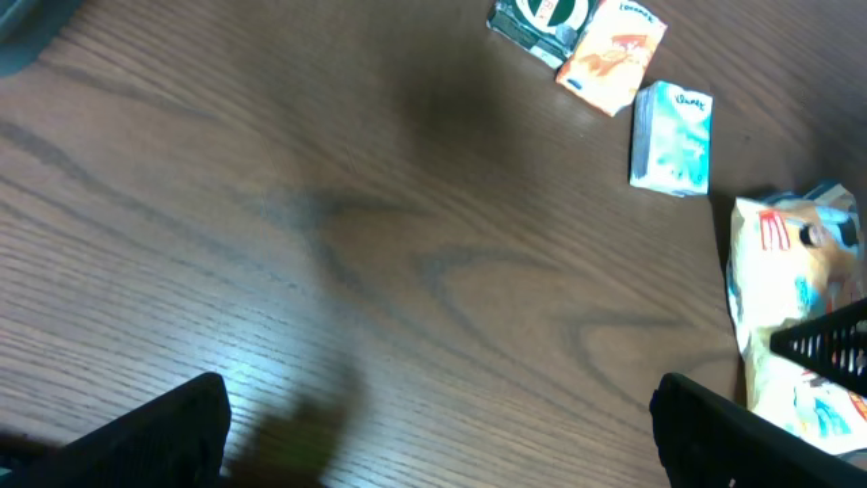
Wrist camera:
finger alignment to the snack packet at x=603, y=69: Right by 11.5 cm and up by 4.8 cm.
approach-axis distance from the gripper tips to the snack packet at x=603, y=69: 25.3 cm.
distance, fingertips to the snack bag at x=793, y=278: 35.9 cm.
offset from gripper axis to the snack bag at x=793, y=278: Right by 27.1 cm and down by 9.6 cm.
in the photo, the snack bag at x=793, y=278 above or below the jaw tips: Above.
